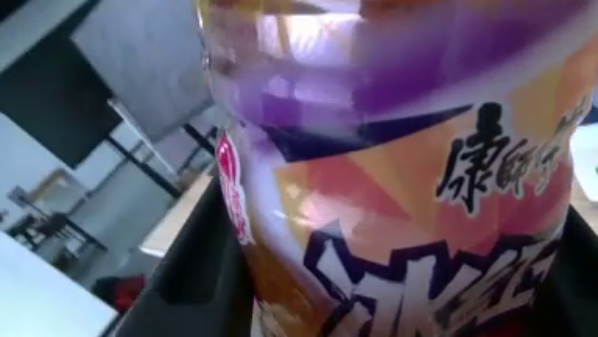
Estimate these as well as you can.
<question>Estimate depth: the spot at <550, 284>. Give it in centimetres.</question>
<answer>around 8.2 cm</answer>
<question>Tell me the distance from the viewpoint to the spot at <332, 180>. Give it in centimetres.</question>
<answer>around 6.7 cm</answer>
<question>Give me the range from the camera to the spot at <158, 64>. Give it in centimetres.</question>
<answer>around 115.9 cm</answer>
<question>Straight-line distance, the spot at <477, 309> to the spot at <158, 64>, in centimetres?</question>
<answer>around 116.3 cm</answer>
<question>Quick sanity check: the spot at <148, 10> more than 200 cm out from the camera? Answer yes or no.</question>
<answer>no</answer>
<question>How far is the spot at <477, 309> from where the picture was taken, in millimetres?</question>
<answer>around 77 mm</answer>
